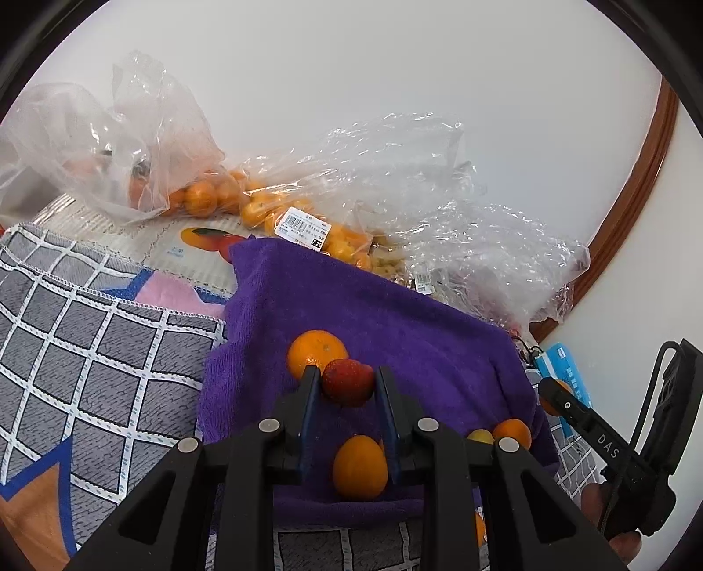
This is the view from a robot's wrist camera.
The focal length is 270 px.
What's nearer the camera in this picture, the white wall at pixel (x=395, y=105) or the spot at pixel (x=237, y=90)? spot at pixel (x=237, y=90)
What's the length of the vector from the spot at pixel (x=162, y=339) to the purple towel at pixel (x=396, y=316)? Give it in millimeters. 218
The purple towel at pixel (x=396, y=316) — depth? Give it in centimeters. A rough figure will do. 28
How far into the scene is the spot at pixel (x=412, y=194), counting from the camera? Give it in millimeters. 312
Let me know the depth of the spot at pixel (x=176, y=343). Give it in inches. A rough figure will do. 6
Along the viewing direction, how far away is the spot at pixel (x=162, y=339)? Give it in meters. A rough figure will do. 0.15
